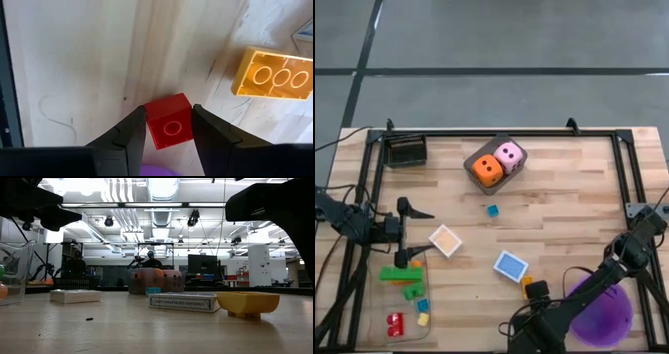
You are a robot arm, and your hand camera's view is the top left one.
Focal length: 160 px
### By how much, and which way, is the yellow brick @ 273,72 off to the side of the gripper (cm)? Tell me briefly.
Looks like 7.1 cm right.

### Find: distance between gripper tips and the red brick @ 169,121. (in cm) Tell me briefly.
Something like 0.7 cm.

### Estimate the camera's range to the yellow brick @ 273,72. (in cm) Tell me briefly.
I'd estimate 10.9 cm.

